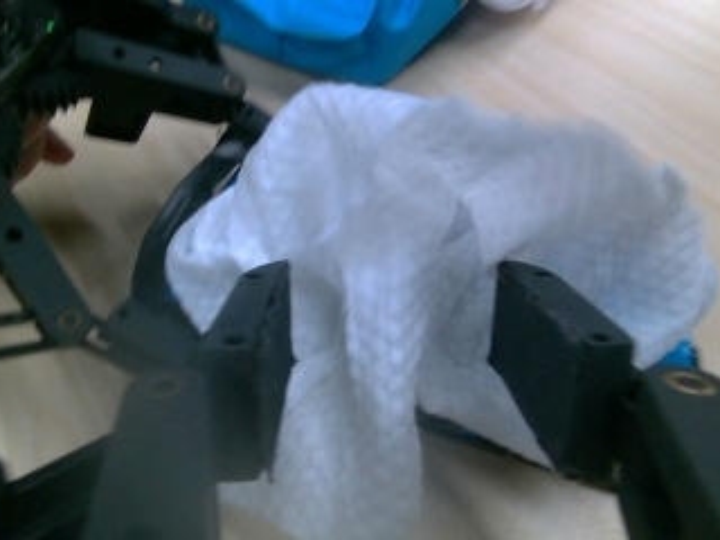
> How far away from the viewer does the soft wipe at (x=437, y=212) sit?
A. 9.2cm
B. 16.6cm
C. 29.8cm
A
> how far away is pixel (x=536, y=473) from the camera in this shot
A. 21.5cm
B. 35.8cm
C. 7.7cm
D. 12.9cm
D
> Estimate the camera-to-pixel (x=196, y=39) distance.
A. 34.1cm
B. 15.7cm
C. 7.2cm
B
